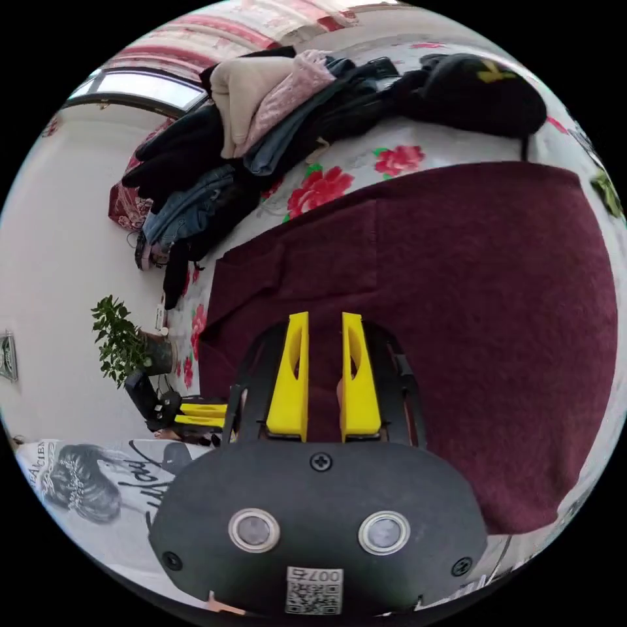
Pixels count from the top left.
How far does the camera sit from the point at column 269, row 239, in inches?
13.1 inches
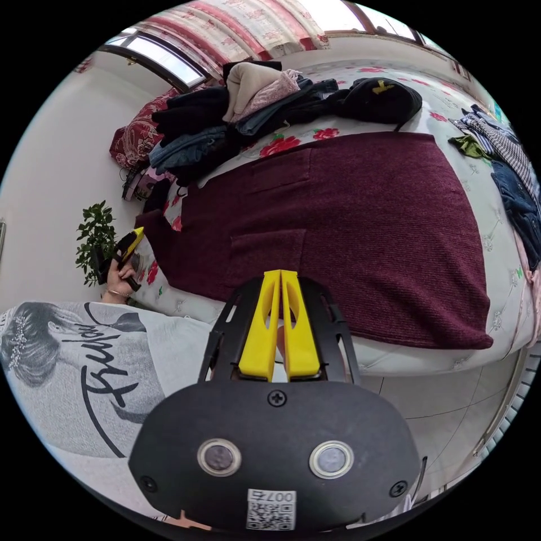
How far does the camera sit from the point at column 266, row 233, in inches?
12.8 inches
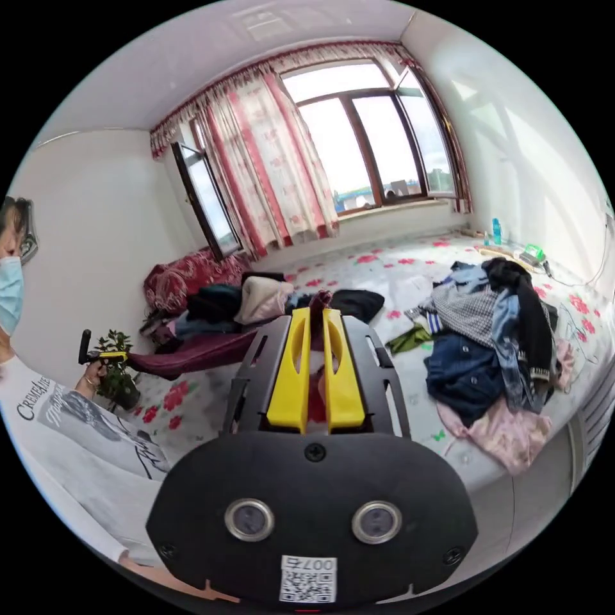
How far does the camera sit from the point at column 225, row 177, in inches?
57.0 inches
